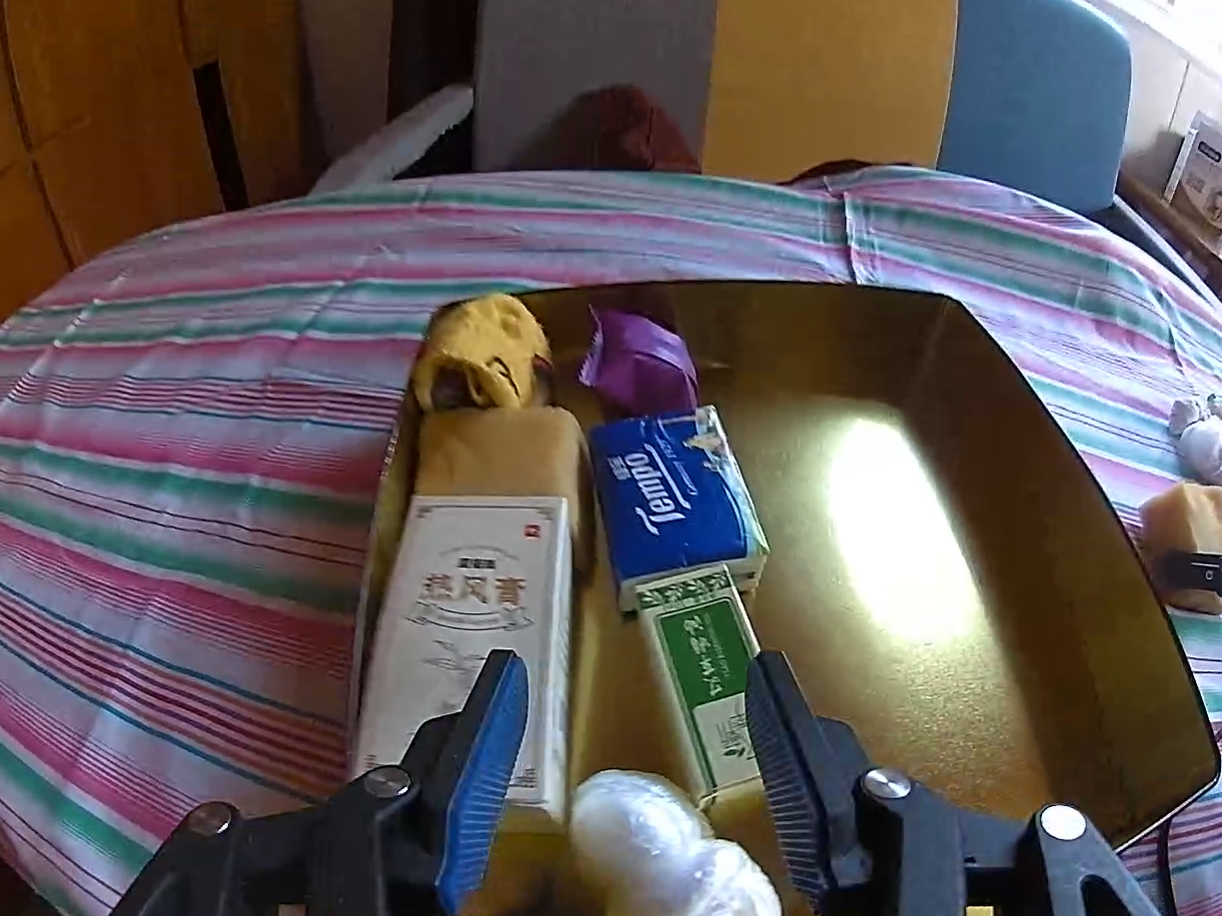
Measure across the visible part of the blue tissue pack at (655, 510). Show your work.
Real size ≈ 5.3 cm
Opposite edges: (603, 521), (747, 492)
Size in pixels = √((747 − 603)² + (521 − 492)²) = 147 px
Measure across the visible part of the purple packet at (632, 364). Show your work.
Real size ≈ 4.8 cm
Opposite edges: (587, 354), (695, 378)
Size in pixels = √((695 − 587)² + (378 − 354)²) = 111 px
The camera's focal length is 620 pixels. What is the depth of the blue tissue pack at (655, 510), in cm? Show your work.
Depth = focal length × real size ÷ size in pixels = 620 × 5.3 ÷ 147 = 22.4 cm
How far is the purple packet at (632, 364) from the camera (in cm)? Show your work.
Depth = focal length × real size ÷ size in pixels = 620 × 4.8 ÷ 111 = 26.8 cm
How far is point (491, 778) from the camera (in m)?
0.09
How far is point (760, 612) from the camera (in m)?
0.23
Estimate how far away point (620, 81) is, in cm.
79.3
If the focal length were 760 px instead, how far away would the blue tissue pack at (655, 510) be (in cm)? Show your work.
Depth = focal length × real size ÷ size in pixels = 760 × 5.3 ÷ 147 = 27.4 cm
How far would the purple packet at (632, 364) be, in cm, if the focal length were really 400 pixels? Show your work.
Depth = focal length × real size ÷ size in pixels = 400 × 4.8 ÷ 111 = 17.3 cm
